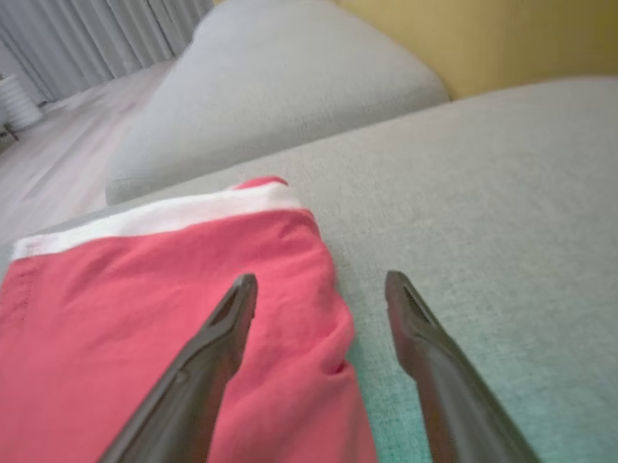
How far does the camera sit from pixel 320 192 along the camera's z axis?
235 mm

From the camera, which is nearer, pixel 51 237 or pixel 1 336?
pixel 1 336

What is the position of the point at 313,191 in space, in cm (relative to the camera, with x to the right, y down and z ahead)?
(0.4, -2.9, 23.7)

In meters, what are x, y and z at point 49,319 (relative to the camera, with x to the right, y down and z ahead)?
(-0.116, 0.039, 0.139)

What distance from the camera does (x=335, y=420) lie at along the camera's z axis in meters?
0.097

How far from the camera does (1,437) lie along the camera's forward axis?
0.106 m

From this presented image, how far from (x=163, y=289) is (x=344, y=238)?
102 millimetres

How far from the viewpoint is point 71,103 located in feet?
9.172

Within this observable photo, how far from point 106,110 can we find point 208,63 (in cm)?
201.9

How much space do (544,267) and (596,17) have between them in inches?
15.93

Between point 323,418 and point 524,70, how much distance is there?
0.487 metres

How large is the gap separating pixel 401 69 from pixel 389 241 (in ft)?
1.345

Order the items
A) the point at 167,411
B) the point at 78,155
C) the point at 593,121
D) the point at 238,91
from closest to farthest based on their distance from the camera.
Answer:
the point at 167,411
the point at 593,121
the point at 238,91
the point at 78,155

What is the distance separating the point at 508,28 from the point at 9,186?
2210 mm

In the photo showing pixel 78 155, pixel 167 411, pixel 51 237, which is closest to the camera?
pixel 167 411

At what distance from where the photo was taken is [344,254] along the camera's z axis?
0.180 meters

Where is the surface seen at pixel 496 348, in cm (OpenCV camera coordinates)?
(7.6, 4.8, 12.3)

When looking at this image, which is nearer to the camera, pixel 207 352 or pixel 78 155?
pixel 207 352

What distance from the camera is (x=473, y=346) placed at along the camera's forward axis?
125 millimetres

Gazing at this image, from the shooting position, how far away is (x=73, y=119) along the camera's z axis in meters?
2.332

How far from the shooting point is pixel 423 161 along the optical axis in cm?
23.8

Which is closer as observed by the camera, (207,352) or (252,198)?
(207,352)

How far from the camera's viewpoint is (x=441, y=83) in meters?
0.489
